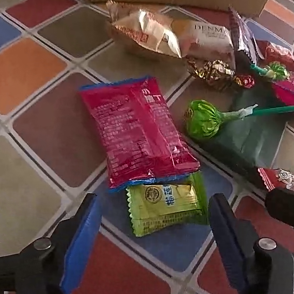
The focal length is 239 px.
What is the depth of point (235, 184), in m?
0.147
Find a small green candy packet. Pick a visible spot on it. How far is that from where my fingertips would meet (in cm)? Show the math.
Where the fingertips would meet: at (154, 200), depth ~ 13.1 cm
Small green candy packet: at (165, 209), depth ~ 11.9 cm
Ahead = object depth - fingertip depth = 11.9 - 13.1 = -1.2 cm
Right of the fingertips ~ 0.6 cm
Down from the fingertips ~ 0.2 cm
Total distance = sqrt(ahead**2 + right**2 + down**2) = sqrt((-1.2)**2 + 0.6**2 + 0.2**2) = 1.4 cm
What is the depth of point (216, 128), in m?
0.146
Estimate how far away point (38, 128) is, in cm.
14.4
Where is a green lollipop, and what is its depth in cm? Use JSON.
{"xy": [202, 120], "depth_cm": 14.2}
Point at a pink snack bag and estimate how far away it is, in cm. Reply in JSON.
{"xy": [137, 131], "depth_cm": 13.8}
